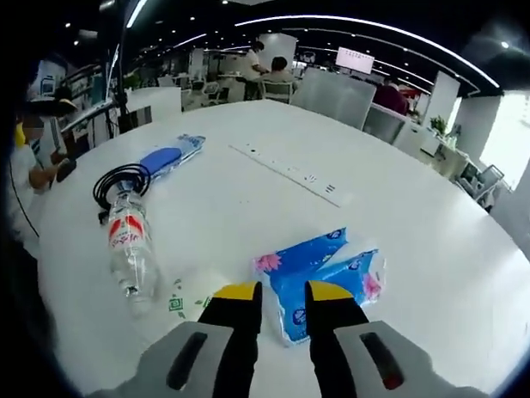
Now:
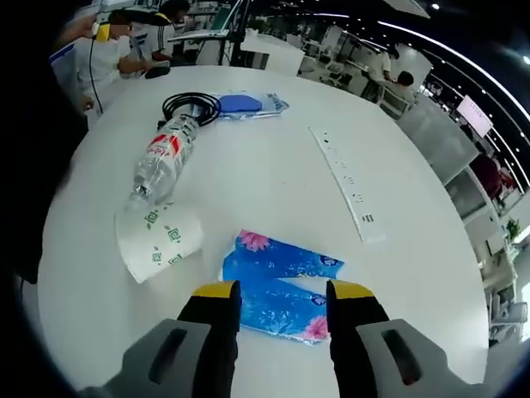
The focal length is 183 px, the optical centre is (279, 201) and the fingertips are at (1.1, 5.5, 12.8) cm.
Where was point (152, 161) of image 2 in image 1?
[125, 252]
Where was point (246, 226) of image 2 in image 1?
[251, 255]
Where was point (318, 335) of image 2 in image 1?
[374, 290]
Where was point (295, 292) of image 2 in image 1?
[335, 269]
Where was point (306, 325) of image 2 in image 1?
[361, 287]
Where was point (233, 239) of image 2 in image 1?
[254, 273]
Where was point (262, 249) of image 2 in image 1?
[280, 263]
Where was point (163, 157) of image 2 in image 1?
[133, 243]
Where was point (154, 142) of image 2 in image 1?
[112, 233]
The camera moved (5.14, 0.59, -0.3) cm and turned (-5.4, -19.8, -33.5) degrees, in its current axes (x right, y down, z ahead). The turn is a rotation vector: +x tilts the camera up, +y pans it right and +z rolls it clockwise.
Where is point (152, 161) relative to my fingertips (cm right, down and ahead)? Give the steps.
Match in image 1: (125, 252)
Lens distortion: too large to triangulate
Estimated depth ≈ 17.8 cm
Right of the camera ≈ -15.3 cm
Down from the camera ≈ -4.8 cm
From the fingertips = (right, down, depth) - fingertips = (-15.3, -4.8, 17.8) - (1.1, 5.5, 12.8) = (-16.4, -10.3, 5.0) cm
Is that point where the fingertips would close? no
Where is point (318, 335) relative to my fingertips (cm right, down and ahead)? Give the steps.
Match in image 1: (374, 290)
Lens distortion: significant, but it mostly cancels in the depth
Without the rotation = (374, 290) rotated by (5.4, 19.8, 33.5) degrees = (382, 348)
Disparity in x = 382 - 318 = 64 px
Pixels from centre = 382 - 279 = 103 px
Depth = (focal length · move right - pixels from centre · move ahead) / disparity = (183 · 5.14 - 103 · (-0.3)) / 64 = (940.62 - (-30.9)) / 64 = 971.52 / 64 = 15.2 cm
Right of the camera ≈ 4.1 cm
Down from the camera ≈ 14.2 cm
From the fingertips = (right, down, depth) - fingertips = (4.1, 14.2, 15.2) - (1.1, 5.5, 12.8) = (3.0, 8.7, 2.4) cm
Is that point where the fingertips would close? no
